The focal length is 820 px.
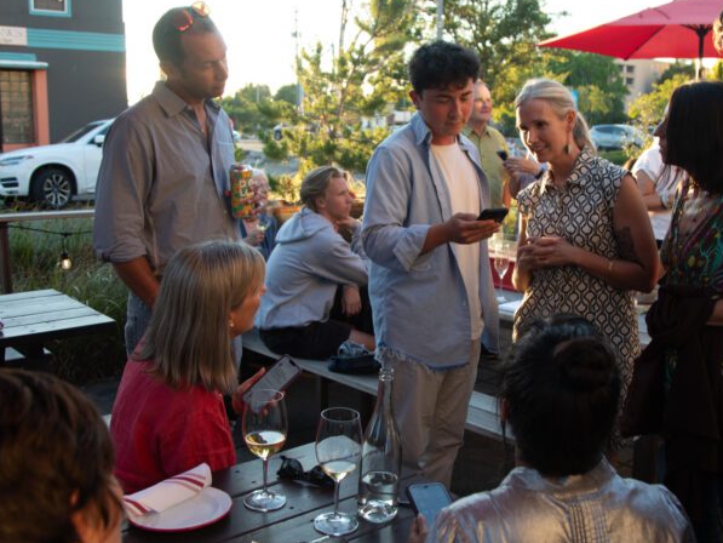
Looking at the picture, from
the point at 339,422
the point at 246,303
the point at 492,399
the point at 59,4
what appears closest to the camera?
the point at 339,422

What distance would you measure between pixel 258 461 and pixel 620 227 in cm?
143

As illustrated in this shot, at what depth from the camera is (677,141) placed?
239 cm

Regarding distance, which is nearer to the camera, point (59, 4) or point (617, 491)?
point (617, 491)

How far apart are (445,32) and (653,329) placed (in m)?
22.4

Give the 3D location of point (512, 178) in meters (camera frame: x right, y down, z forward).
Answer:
(0.71, -0.43, 3.79)

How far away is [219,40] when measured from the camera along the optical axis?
297 centimetres

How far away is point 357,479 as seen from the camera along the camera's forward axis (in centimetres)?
208

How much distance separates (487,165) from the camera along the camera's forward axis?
5.51 m

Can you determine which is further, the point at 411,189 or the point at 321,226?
the point at 321,226

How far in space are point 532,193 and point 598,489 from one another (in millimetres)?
1746

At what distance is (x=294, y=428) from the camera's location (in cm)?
509

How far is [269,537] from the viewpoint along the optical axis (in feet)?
6.17

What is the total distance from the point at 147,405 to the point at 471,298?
4.62ft

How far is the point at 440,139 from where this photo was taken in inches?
125

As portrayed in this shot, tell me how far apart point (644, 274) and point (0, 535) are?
7.33 ft

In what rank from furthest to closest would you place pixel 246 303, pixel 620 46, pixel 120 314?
pixel 620 46 > pixel 120 314 > pixel 246 303

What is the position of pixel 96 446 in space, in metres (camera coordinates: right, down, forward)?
(-0.34, 0.22, 1.07)

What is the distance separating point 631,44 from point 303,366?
5.08 metres

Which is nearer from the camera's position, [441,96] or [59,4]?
[441,96]

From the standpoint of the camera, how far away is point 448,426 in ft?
10.8

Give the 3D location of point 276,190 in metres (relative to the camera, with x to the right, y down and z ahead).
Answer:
(-1.10, -1.06, 10.82)

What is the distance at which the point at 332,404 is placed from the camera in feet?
16.7
